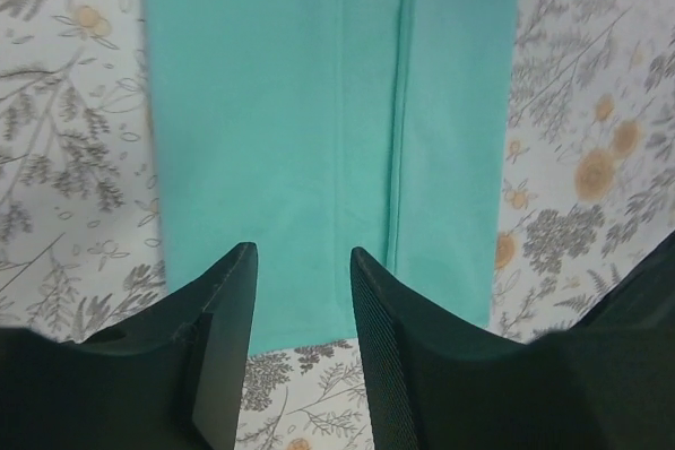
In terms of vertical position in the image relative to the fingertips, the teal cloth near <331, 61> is further up.
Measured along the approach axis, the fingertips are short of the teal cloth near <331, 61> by 16.0 centimetres.
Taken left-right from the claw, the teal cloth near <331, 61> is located 1.7 centimetres to the right.
